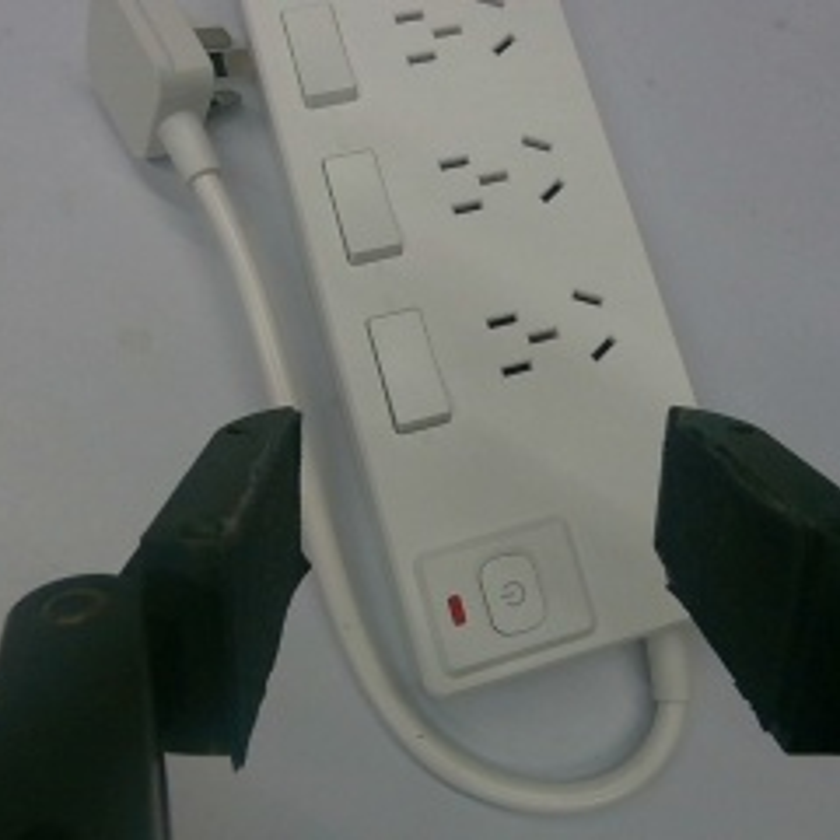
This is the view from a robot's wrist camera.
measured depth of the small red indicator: 17.6 centimetres
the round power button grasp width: 1.3 centimetres
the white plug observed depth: 18.4 centimetres
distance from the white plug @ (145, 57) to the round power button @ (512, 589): 15.6 centimetres
